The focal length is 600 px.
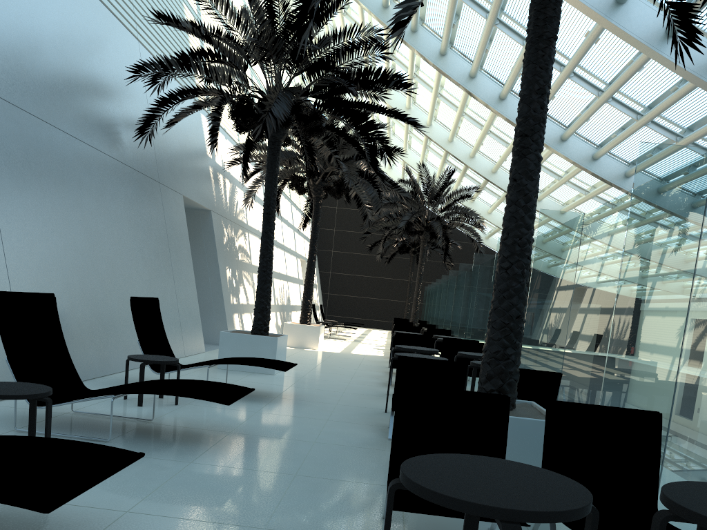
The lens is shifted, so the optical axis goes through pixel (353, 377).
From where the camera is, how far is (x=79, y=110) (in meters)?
8.47

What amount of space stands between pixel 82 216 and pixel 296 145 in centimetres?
828

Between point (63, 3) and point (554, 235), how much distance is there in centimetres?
740

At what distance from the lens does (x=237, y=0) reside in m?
20.3

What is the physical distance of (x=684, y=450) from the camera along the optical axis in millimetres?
4085

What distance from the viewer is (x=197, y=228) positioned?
1448 cm

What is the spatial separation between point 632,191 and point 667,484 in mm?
2594

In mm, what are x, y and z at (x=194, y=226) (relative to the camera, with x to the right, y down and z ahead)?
(-3829, -3634, 14482)

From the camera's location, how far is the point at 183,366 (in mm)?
8283

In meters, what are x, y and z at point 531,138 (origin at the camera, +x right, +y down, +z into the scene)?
(1.38, -1.85, 4.66)

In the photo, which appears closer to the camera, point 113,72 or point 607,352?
point 607,352

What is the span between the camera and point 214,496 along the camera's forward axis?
13.0 ft

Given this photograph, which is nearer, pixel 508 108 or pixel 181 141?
pixel 181 141

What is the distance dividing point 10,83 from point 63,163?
3.77 feet

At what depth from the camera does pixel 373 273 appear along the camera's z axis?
34.9 metres

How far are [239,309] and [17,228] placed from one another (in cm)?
931

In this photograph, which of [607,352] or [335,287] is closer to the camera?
[607,352]

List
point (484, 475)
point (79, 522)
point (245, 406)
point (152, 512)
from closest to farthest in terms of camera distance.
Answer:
point (484, 475) < point (79, 522) < point (152, 512) < point (245, 406)

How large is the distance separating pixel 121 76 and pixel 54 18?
6.61 feet

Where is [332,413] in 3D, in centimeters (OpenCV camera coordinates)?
(-26, 44, 735)

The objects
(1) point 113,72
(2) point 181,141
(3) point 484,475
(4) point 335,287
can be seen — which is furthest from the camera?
(4) point 335,287

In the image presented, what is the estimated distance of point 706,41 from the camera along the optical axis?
959 cm

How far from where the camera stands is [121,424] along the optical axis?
5690 mm
